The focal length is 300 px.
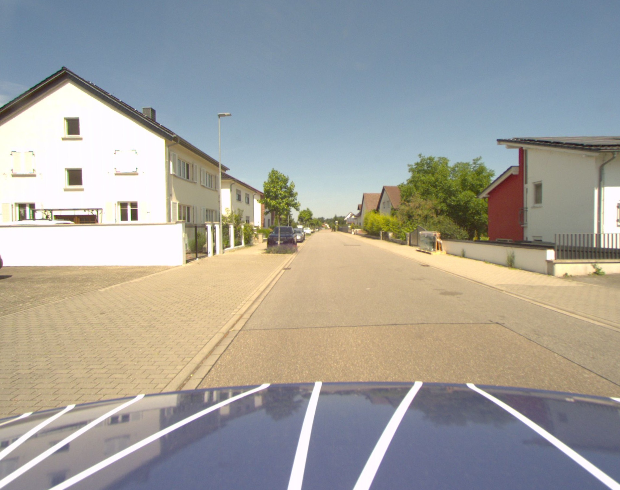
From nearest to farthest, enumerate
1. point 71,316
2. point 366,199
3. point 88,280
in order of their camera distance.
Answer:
point 71,316
point 88,280
point 366,199

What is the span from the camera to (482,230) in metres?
33.6

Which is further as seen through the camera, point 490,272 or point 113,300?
point 490,272

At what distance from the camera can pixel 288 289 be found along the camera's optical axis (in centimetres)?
849

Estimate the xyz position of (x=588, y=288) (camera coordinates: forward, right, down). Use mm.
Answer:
(7578, 7318, 1130)

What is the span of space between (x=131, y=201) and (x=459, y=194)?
2953cm

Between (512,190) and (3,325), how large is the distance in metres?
21.2

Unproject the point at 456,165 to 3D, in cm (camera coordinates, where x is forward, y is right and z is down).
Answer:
(3302, 1676, -914)

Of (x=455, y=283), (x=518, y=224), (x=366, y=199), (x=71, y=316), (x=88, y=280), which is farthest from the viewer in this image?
(x=366, y=199)

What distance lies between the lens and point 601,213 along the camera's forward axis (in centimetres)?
1121

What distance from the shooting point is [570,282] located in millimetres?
8520

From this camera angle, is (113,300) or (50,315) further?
(113,300)

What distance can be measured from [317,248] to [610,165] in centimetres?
1690

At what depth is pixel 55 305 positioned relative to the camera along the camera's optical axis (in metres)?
6.67

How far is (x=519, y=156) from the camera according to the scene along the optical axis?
15.9 metres

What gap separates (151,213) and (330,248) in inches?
453

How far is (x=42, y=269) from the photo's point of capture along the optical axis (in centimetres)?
1236

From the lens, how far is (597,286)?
7767 millimetres

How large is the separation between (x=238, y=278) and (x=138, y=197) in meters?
10.5

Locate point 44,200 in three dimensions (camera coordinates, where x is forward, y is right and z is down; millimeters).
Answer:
(16982, -14842, -2505)

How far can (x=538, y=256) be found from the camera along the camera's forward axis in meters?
9.34

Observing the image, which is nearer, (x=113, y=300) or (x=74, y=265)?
(x=113, y=300)

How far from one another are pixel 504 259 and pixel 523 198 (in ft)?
24.1
